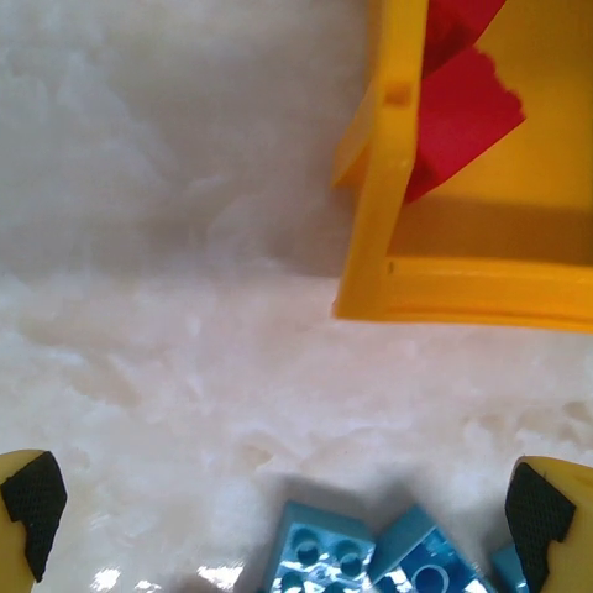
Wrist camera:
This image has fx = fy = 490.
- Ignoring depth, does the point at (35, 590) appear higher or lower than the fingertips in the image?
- lower
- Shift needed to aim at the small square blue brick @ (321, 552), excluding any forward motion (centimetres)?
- right 1.4 centimetres and down 8.2 centimetres
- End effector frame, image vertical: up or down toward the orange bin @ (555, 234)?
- up
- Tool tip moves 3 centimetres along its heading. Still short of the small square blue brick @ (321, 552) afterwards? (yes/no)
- yes
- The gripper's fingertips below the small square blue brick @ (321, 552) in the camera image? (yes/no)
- no
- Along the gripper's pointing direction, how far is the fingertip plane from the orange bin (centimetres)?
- about 12.0 centimetres
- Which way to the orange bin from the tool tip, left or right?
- right
